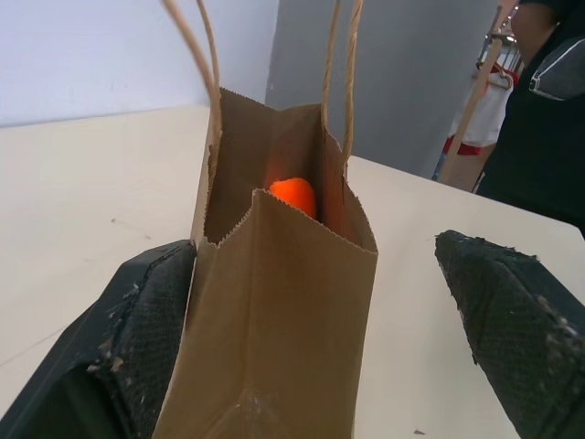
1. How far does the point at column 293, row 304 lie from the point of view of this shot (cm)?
11.3 cm
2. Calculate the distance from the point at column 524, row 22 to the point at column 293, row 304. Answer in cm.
93.0 cm
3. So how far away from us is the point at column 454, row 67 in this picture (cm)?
87.4 cm
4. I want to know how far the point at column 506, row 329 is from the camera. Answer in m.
0.071 m
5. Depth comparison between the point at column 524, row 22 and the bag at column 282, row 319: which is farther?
The point at column 524, row 22
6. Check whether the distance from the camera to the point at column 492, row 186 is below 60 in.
Yes
